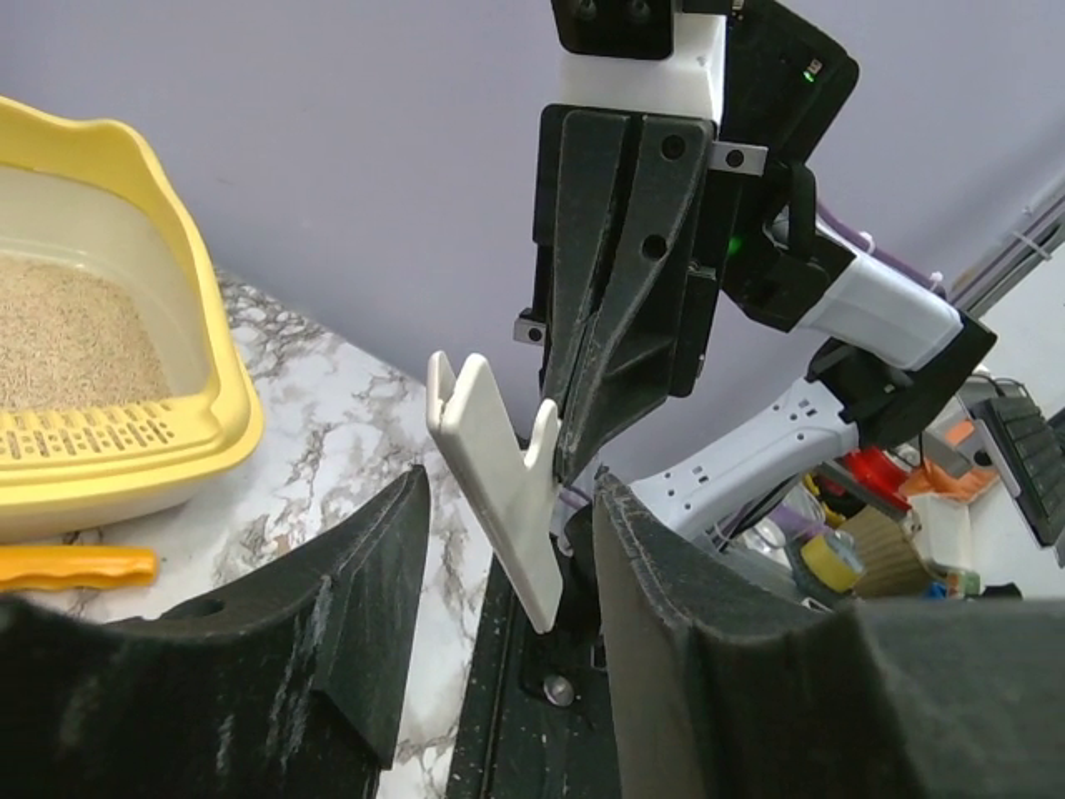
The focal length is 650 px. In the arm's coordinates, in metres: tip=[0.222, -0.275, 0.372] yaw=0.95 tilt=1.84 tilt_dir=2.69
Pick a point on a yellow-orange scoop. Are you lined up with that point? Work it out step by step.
Yellow-orange scoop: at (27, 566)
Going straight down, the gripper lands at: (506, 493)
Gap right in the image ≈ -0.160 m
Gap up in the image ≈ 0.157 m, ignoring height (the point only appears below the landing spot because of the viewpoint)
Image right, in the arm's axes = (cos(yaw), sin(yaw)) = (cos(0.95), sin(0.95)) = (0.582, 0.813)
Image up, in the arm's axes = (-sin(yaw), cos(yaw)) = (-0.813, 0.582)
Move = gap right * image right + gap up * image up = -0.160 * (0.582, 0.813) + 0.157 * (-0.813, 0.582) = (-0.221, -0.039) m
Target = tip + move = (0.222, -0.275) + (-0.221, -0.039) = (0.001, -0.314) m
Length of the move = sqrt((-0.221)^2 + (-0.039)^2) = 0.224 m
Lined up (within 0.02 m)? 0.224 >= 0.02, so no
